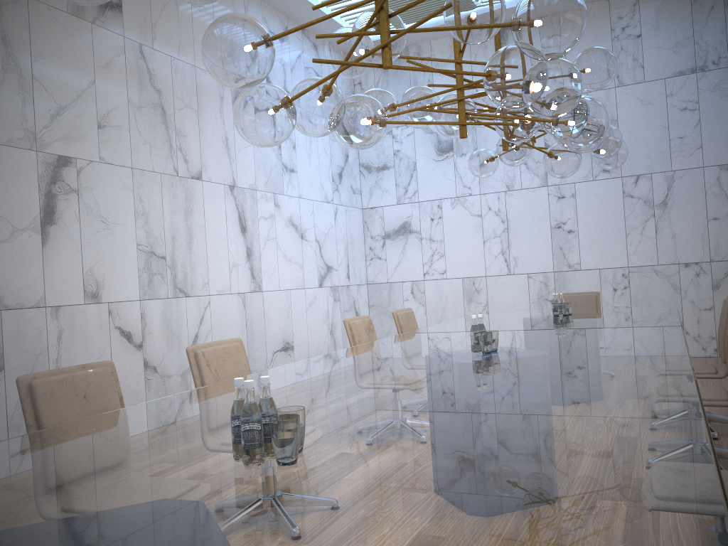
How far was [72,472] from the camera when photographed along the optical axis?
1.63m

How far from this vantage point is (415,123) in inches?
133

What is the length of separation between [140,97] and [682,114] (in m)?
6.82

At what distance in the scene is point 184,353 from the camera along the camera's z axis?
642 centimetres

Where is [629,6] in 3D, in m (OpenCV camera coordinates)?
(3.65, -3.66, 8.66)

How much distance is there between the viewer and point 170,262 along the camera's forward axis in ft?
20.7

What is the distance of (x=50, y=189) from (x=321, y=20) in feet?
11.7

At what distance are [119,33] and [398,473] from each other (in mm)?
5740

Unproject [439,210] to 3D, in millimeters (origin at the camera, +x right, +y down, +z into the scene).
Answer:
(1176, -975, 9883)

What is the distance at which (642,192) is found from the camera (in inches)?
339

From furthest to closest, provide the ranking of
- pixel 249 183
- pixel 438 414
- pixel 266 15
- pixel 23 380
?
pixel 266 15, pixel 249 183, pixel 23 380, pixel 438 414

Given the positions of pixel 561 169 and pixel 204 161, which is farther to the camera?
pixel 204 161

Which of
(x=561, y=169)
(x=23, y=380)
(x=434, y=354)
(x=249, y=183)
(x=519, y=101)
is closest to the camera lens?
(x=23, y=380)

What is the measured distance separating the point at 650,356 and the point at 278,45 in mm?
6905

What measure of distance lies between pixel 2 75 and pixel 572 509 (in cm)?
521

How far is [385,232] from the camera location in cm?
1028

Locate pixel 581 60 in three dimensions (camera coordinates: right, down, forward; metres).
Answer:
(1.41, -1.38, 4.09)

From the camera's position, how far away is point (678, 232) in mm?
8437

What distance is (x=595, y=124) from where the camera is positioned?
310 centimetres

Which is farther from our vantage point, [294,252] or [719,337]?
[294,252]

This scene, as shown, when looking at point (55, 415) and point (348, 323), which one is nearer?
point (55, 415)

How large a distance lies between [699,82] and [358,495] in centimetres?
879

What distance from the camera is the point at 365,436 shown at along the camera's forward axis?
181cm
